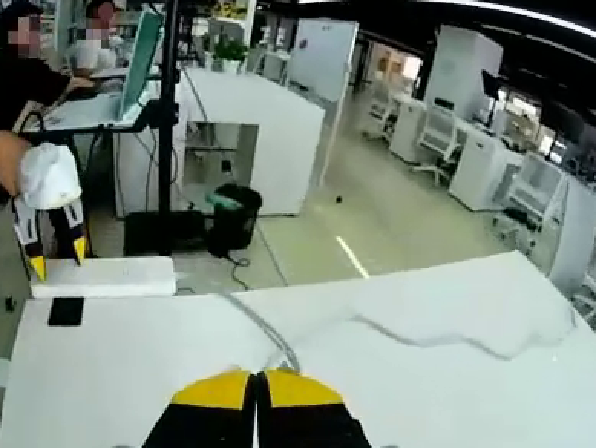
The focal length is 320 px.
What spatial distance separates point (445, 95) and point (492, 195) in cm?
257.9

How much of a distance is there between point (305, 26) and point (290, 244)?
72.05 inches

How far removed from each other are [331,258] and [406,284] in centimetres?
131.8

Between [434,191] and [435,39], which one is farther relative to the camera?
[435,39]

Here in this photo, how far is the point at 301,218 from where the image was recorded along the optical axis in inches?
85.97

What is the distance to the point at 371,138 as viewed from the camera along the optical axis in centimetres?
448.9

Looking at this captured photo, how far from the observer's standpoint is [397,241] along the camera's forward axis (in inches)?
87.59

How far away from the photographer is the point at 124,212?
1.706 m

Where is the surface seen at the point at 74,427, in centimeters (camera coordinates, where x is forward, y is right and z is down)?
(22.0, -21.8, 21.0)

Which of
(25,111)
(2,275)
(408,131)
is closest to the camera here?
(25,111)

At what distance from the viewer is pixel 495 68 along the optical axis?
4.417 meters

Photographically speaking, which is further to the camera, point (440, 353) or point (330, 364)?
point (440, 353)

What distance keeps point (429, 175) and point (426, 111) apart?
0.795 meters

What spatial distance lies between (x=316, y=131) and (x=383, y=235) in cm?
89.1

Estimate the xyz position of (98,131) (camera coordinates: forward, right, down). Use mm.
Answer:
(567, -414, -199)

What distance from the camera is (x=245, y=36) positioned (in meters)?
2.659

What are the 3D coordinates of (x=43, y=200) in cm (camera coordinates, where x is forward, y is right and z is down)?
(26.7, -27.0, -2.6)

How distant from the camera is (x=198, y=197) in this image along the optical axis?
82.76 inches

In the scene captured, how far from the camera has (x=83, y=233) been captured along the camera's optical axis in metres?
0.383

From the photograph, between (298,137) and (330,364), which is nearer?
(330,364)

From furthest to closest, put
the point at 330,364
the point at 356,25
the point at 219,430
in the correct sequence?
the point at 356,25, the point at 330,364, the point at 219,430

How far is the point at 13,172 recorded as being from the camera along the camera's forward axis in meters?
0.274

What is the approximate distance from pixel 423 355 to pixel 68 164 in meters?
0.536
